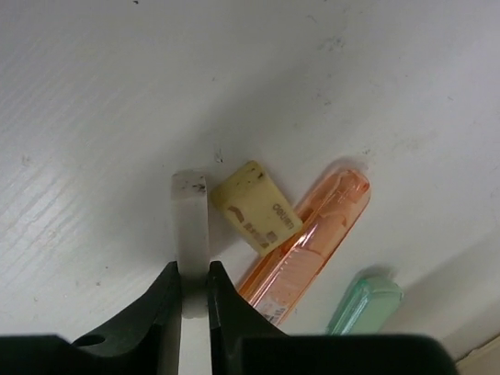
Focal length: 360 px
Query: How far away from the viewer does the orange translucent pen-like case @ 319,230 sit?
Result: 14.9 cm
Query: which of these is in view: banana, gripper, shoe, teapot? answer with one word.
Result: gripper
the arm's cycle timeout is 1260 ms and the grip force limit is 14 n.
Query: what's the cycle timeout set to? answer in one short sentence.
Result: the cycle timeout is set to 1260 ms.
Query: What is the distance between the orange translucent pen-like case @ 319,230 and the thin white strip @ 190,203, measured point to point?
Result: 6.0 cm
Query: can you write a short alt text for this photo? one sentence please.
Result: a black gripper reaches over a few small items lying on a pale surface.
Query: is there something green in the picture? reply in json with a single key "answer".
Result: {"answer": "yes"}
